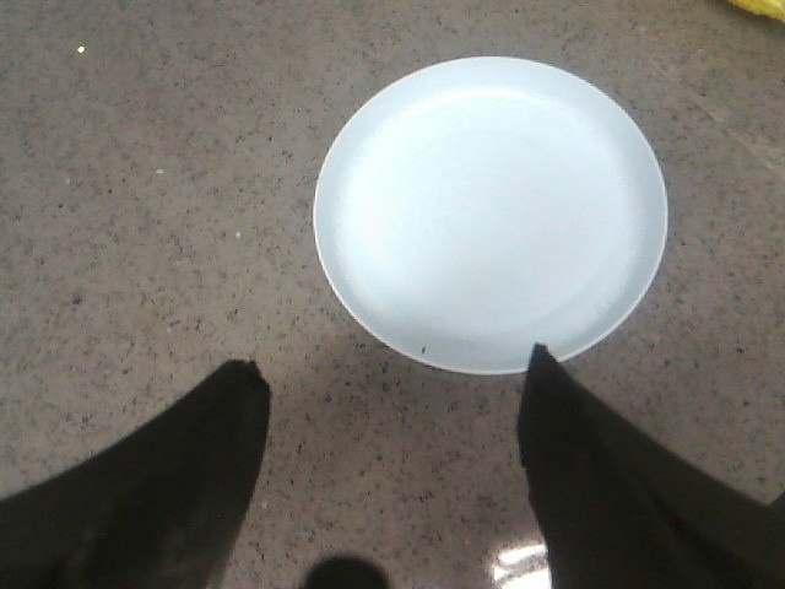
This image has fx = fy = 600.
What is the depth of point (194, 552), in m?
0.088
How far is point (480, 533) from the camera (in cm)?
28.5
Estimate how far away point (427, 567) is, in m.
0.283
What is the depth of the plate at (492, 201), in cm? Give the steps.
True size ≈ 18.2 cm
Edge pixels: (314, 215), (666, 215)
Size in the image = 666 - 314 = 352 px
Distance from the camera = focal length · true size / size in the image = 600 · 18.2 / 352 = 31.0 cm
